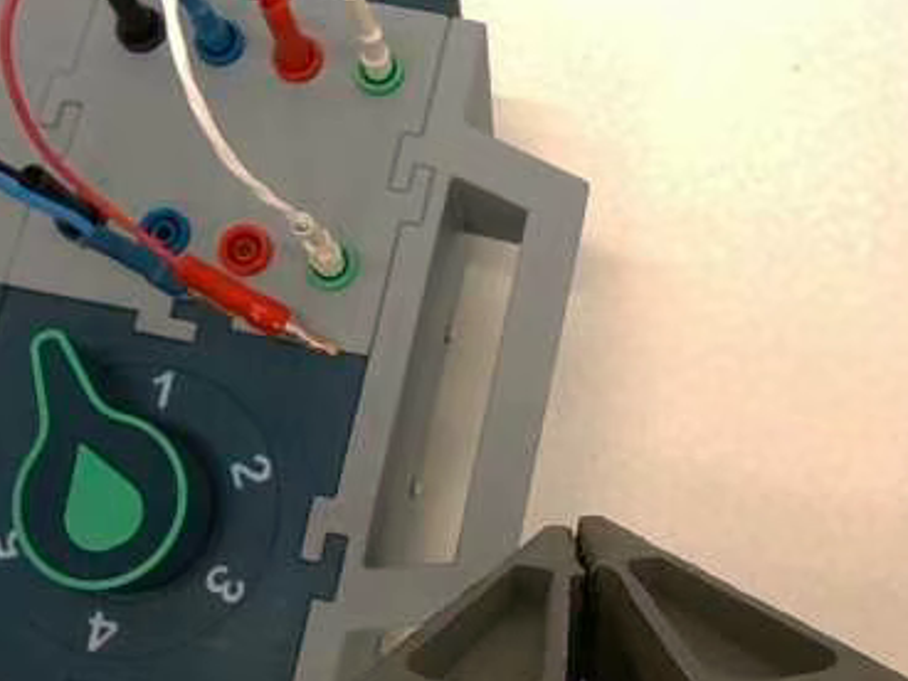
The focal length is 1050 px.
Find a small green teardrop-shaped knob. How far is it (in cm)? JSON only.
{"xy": [112, 499], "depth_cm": 24.3}
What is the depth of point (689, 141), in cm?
37.4
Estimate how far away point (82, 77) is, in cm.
28.8
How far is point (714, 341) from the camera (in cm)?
35.8
